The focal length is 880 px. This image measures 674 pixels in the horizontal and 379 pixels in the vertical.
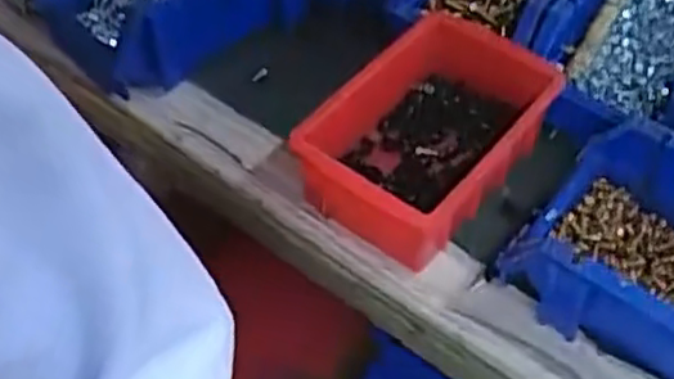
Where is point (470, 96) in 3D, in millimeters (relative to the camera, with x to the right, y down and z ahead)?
(82, -57, 540)

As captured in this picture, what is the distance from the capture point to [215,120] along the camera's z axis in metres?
0.562

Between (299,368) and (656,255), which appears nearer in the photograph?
(656,255)

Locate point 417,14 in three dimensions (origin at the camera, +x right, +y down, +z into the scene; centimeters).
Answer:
(5.2, -11.3, 56.8)

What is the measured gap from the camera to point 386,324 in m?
0.494

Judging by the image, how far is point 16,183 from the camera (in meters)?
0.235

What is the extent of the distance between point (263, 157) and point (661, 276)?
9.46 inches

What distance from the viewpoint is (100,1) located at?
61.0cm

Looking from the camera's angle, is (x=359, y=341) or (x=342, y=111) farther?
(x=359, y=341)

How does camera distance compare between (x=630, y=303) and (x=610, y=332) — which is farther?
(x=610, y=332)

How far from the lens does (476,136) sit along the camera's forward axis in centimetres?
54.0

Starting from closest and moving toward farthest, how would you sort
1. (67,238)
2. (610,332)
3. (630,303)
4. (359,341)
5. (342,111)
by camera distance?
(67,238) → (630,303) → (610,332) → (342,111) → (359,341)

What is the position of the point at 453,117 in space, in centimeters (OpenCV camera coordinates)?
(7.2, -4.5, 54.6)

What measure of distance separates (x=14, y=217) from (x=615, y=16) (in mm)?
419

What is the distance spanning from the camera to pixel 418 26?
1.773 feet

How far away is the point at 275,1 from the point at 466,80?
14.8 centimetres

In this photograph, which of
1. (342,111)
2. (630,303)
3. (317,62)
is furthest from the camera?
(317,62)

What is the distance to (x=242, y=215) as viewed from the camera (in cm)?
53.3

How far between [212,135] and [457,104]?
6.00 inches

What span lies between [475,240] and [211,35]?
206mm

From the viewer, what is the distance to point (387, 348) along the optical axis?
630 millimetres

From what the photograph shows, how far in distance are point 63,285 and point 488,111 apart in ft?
1.070

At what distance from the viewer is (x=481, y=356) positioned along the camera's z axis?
0.453 meters
